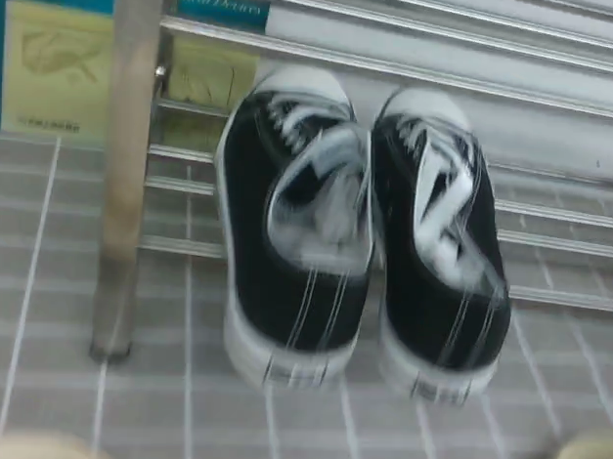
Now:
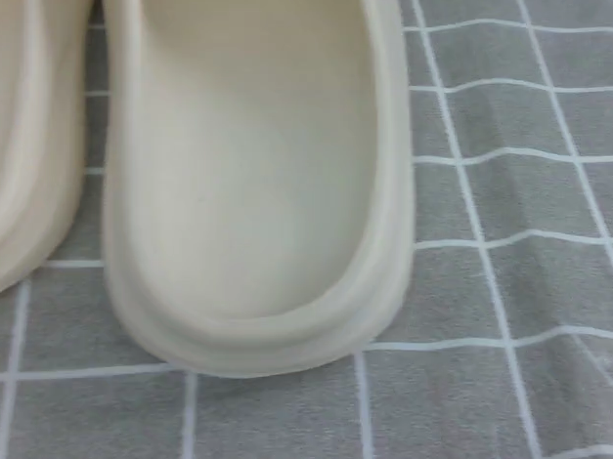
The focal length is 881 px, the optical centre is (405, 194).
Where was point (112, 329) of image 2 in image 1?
out of view
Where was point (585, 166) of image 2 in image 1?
out of view
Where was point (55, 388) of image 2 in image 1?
out of view
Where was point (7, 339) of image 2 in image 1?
out of view
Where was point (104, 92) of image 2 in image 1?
out of view
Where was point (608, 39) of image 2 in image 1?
out of view
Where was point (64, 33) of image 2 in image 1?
out of view
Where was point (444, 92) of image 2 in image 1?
out of view
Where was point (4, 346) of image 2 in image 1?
out of view
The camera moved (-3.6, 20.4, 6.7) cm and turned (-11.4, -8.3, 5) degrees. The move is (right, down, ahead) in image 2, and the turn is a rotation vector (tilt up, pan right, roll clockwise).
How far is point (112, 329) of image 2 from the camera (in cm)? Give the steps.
In image 1: out of view, so can't triangulate
Depth by eye ~ 25.6 cm
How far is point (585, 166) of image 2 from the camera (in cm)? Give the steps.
In image 1: out of view, so can't triangulate
Depth by eye ~ 32.6 cm
